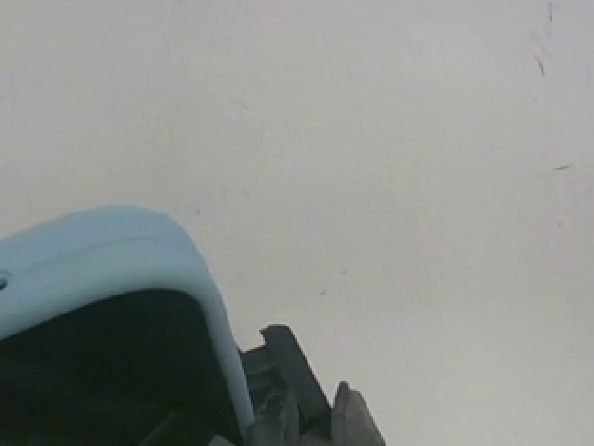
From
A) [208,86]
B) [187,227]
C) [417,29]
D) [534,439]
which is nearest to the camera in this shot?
[534,439]

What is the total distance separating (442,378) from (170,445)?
0.812 feet

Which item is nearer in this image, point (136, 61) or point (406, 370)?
point (406, 370)

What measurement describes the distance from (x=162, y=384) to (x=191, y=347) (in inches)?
0.43

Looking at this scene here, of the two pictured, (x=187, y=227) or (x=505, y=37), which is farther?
(x=505, y=37)

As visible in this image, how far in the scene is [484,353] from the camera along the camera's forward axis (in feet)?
1.218

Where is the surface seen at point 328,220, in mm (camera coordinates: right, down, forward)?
(17, -1, 397)

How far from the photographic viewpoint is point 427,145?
423 mm

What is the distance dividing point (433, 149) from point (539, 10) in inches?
5.04

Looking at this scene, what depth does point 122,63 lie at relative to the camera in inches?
16.91

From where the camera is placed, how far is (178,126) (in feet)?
1.361

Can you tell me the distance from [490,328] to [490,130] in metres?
0.120

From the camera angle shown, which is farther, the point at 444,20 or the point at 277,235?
the point at 444,20

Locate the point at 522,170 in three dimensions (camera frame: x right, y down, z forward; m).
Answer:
(0.127, -0.029, 0.422)

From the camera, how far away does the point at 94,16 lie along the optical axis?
0.442 m

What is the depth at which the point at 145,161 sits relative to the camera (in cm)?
40.3

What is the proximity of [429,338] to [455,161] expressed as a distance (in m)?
0.106

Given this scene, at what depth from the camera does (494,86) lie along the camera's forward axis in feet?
1.462

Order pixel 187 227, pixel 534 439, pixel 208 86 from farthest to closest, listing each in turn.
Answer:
pixel 208 86, pixel 187 227, pixel 534 439

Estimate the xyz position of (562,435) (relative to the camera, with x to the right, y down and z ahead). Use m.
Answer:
(0.133, 0.105, 0.355)

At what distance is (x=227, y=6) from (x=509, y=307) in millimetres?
237

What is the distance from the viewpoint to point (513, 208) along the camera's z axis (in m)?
0.410

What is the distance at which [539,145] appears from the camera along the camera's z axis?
0.430 meters
